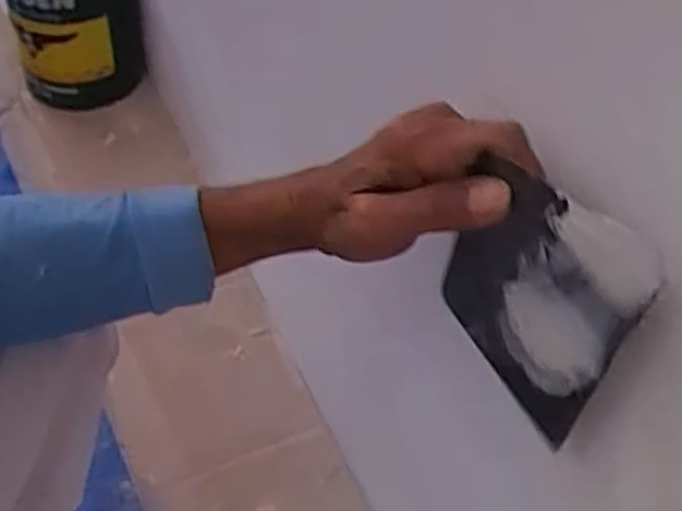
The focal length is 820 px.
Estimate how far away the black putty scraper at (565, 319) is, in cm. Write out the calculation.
Opposite edges: (648, 237), (532, 420)
True span ≈ 10.2 cm
Span in pixels = √((648 − 532)² + (420 − 237)²) = 217 px
Depth = focal length × true span ÷ span in pixels = 820 × 10.2 ÷ 217 = 38.5 cm
